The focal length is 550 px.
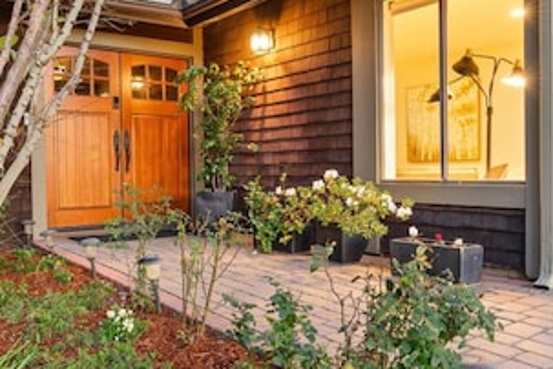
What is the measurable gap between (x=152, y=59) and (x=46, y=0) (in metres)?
4.15

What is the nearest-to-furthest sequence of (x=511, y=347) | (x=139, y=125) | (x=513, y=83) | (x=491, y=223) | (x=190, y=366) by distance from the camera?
1. (x=190, y=366)
2. (x=511, y=347)
3. (x=491, y=223)
4. (x=513, y=83)
5. (x=139, y=125)

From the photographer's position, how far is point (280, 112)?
19.5 feet

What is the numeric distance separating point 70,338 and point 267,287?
1677 millimetres

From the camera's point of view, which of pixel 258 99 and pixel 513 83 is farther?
pixel 258 99

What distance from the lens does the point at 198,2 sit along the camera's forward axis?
230 inches

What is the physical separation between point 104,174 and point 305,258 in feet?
8.04

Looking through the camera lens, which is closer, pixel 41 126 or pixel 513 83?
pixel 41 126

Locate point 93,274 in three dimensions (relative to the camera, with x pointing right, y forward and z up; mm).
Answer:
(-1187, 3428, -584)

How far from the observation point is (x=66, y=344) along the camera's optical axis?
219cm

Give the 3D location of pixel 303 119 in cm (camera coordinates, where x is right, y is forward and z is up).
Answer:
(25, 565, 66)

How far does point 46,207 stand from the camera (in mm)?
5392

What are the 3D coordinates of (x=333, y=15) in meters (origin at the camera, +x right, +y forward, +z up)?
(0.51, 5.29, 1.61)

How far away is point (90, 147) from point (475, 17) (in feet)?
12.7

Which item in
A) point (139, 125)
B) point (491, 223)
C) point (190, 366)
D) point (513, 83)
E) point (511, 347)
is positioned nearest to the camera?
point (190, 366)

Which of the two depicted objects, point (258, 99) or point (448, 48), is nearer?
point (448, 48)

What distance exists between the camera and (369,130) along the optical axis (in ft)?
16.3

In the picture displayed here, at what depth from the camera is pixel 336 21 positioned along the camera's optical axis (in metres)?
5.26

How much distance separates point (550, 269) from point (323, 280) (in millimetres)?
1406

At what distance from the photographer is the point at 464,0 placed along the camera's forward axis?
180 inches

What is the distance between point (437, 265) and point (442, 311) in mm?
2407

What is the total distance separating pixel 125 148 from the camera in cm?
594

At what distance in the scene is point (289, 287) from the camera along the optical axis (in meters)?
3.67
